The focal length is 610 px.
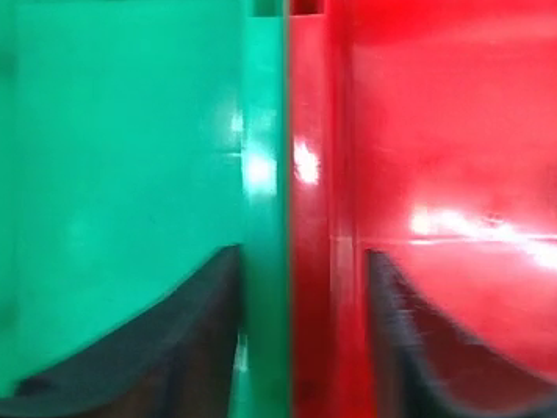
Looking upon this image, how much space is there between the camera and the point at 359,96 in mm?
211

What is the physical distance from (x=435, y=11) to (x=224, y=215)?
103 millimetres

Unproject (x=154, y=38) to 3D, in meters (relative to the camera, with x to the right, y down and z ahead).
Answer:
(-0.045, -0.062, 0.220)

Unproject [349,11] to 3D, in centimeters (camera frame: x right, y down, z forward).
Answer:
(2.5, -6.9, 20.9)

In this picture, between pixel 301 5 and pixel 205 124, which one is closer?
pixel 301 5

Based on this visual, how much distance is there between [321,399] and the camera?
13.9 centimetres

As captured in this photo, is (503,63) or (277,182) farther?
(503,63)

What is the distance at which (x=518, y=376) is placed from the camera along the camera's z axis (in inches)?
2.97

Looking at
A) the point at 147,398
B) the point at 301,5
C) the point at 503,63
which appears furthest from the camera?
the point at 503,63

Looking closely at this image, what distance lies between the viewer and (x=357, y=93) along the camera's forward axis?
21.1 centimetres

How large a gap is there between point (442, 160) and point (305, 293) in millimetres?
93

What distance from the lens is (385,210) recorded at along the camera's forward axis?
0.21 m

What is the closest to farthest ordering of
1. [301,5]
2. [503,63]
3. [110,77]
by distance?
[301,5] → [503,63] → [110,77]

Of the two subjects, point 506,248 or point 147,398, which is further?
point 506,248

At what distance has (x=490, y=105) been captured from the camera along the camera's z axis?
8.04 inches

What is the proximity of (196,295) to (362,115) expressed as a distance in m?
0.12

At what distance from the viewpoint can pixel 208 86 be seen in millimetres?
218

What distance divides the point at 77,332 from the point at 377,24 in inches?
6.06

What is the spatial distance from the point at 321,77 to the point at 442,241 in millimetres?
97

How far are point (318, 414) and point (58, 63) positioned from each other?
159 millimetres

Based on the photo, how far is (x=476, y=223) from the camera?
8.15 inches

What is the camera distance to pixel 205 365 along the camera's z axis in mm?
109

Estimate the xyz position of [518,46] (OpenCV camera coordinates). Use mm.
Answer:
(83, -56, 201)
